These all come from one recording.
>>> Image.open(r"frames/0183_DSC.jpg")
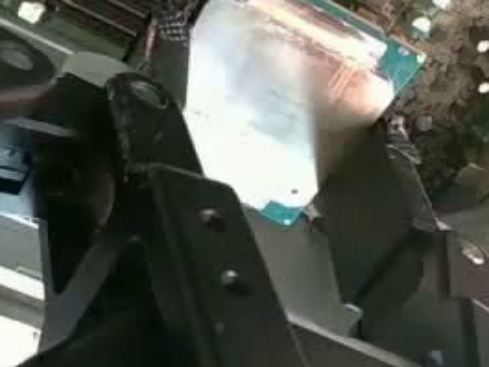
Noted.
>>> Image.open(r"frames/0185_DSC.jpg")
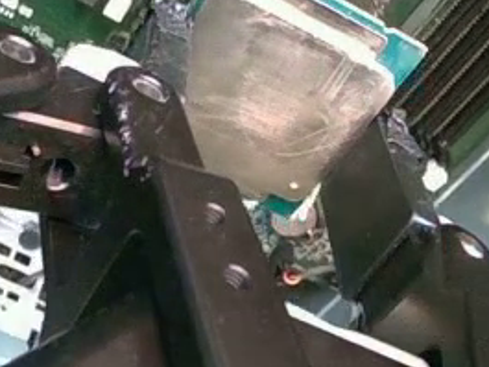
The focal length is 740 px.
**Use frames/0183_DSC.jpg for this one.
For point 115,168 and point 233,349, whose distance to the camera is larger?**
Probably point 115,168.

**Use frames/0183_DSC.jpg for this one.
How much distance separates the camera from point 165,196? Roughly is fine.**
9 cm from the camera.

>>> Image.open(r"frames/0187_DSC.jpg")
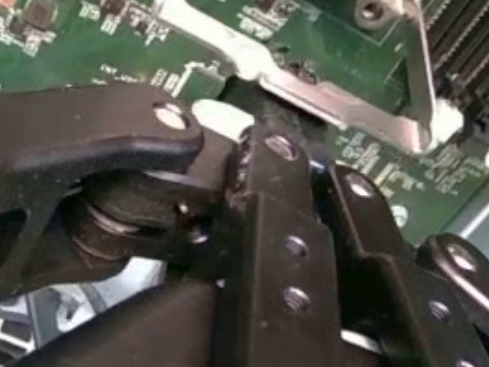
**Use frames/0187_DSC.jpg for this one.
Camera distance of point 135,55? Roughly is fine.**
It's about 20 cm away.

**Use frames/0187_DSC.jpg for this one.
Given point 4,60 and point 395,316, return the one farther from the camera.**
Point 4,60, it's more distant.

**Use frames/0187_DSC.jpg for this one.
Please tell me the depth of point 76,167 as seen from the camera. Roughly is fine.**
Approximately 9 cm.

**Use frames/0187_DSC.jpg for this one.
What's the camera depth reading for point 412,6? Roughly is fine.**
Roughly 19 cm from the viewpoint.

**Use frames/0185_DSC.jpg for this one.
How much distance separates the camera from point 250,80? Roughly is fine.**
14 cm.

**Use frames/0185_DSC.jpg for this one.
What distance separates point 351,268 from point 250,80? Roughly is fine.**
My estimate is 4 cm.

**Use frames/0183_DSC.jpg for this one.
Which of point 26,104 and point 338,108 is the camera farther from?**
Point 338,108 is the more distant one.

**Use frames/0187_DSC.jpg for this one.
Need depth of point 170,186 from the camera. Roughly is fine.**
Approximately 11 cm.

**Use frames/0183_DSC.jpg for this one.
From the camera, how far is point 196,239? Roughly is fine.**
Around 8 cm.

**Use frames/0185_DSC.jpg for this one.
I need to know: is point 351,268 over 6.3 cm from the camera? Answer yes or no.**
Yes.

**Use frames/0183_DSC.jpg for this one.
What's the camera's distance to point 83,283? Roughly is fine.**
It's roughly 10 cm from the lens.

